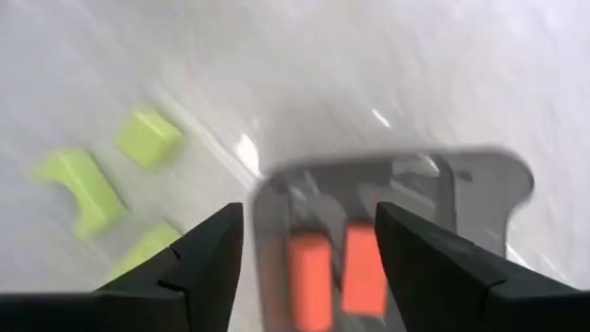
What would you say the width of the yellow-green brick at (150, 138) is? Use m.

0.035 m

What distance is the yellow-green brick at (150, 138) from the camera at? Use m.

0.235 m

